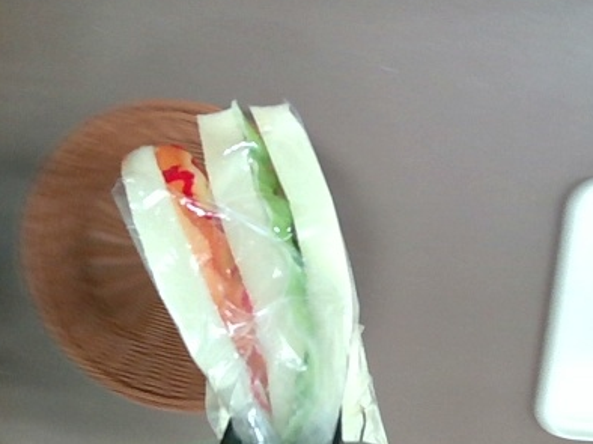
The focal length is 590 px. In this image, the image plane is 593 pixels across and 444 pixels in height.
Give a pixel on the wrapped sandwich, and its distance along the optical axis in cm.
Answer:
[250,294], 14.0 cm

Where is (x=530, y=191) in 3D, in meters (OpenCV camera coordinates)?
(0.217, -0.028, 0.526)

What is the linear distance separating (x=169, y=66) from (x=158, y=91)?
0.025 meters

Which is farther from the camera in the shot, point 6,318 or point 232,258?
point 6,318

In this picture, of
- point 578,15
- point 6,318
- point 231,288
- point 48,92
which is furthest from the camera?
point 6,318

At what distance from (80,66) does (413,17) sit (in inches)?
12.25

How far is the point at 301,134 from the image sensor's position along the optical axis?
175mm

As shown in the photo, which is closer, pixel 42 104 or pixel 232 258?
pixel 232 258

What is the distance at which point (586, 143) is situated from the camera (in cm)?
50.9

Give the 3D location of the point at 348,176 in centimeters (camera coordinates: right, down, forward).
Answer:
(5.0, -4.2, 54.7)

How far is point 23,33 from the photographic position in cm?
56.2

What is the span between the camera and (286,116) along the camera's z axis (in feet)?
0.589

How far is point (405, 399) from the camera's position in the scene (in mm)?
590

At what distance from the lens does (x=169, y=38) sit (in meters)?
0.543

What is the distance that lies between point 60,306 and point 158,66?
24.7 cm

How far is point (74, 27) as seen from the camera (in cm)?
55.4

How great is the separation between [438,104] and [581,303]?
233 mm

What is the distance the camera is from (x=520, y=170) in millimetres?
523
